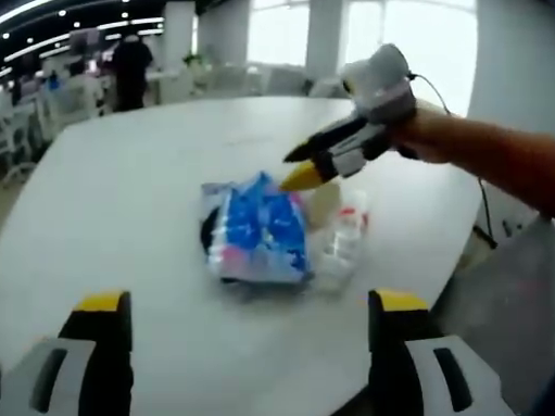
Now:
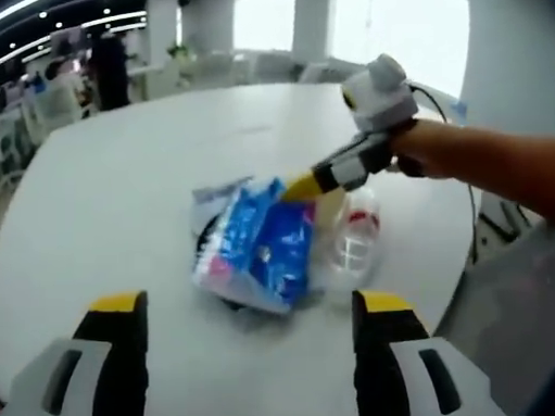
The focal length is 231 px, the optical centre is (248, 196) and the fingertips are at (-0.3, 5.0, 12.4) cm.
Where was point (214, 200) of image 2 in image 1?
[218, 193]
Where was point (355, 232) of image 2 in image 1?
[345, 227]
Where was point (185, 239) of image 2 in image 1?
[191, 227]
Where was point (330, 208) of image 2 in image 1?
[324, 204]
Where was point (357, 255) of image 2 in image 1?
[346, 248]
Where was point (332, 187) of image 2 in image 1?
[332, 176]
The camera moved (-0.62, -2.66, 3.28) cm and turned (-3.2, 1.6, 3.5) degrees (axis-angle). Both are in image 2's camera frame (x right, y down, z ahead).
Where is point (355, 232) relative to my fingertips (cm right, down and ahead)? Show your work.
In image 1: (345, 227)
Lens distortion: too large to triangulate
Depth: about 24.0 cm
Right of the camera: about 12.2 cm
Down from the camera: about 4.2 cm
Offset = (right, down, depth) - fingertips = (12.2, 4.2, 24.0) - (-0.3, 5.0, 12.4) = (12.5, -0.8, 11.6) cm
Between the fingers? no
